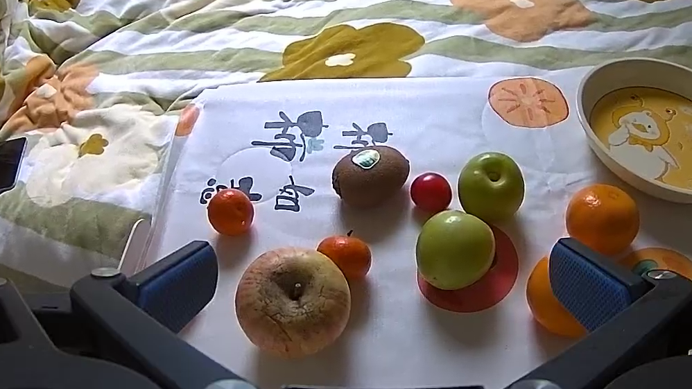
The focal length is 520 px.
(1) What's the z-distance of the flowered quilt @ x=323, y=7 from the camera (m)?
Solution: Roughly 1.048m
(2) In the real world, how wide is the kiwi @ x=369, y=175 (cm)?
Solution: Roughly 6.0cm
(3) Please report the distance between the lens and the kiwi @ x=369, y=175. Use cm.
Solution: Roughly 39.5cm
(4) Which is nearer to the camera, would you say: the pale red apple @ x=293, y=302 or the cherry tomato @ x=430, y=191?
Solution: The pale red apple
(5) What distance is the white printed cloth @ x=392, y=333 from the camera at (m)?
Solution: Roughly 0.328m
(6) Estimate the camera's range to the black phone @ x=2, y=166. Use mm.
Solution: Roughly 703mm
